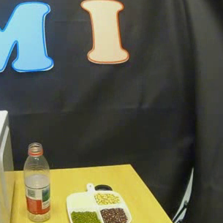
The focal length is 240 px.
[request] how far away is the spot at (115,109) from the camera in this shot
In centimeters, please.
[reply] About 88.9 centimeters.
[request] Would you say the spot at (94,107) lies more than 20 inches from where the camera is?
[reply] Yes.
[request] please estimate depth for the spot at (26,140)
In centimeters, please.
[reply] About 79.4 centimeters.
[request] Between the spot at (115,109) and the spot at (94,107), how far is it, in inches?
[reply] About 3.3 inches.
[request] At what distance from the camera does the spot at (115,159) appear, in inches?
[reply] About 36.1 inches.
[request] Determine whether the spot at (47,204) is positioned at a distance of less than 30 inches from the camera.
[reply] Yes.
